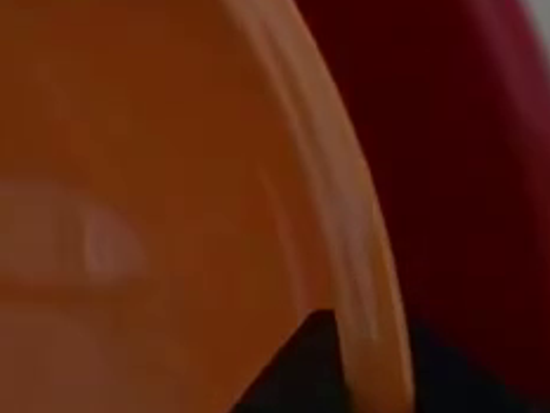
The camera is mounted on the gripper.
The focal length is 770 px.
Report the depth value at the point at (71,303). In centimeters, please. Answer: 16.2
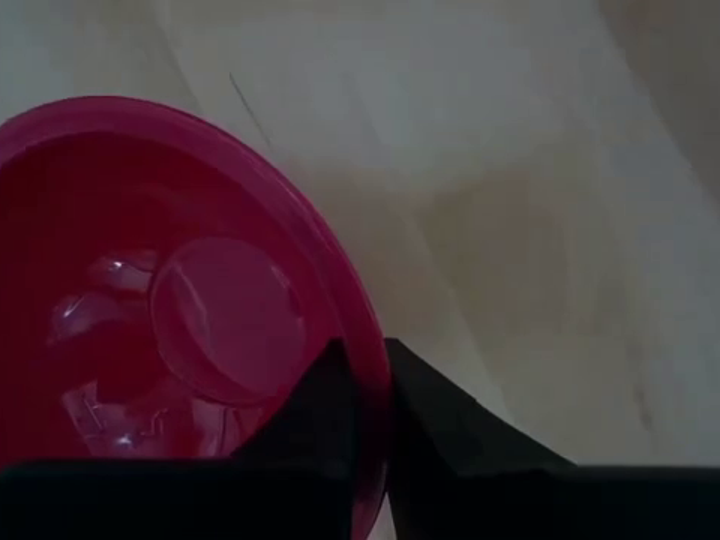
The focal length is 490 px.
Report the depth value at the point at (365,80). In centimeters, please. Answer: 14.1
